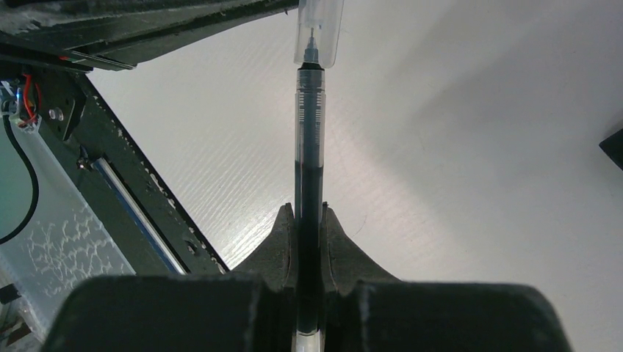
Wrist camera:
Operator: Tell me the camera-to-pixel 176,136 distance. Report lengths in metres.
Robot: Approx. 0.257 meters.
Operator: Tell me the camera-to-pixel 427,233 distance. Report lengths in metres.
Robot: Approx. 0.180 meters.
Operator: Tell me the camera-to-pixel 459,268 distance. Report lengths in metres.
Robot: Approx. 0.177 meters.
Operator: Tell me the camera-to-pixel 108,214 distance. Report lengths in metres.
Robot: Approx. 0.335 meters.
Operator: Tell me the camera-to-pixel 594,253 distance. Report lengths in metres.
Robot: Approx. 0.145 meters.
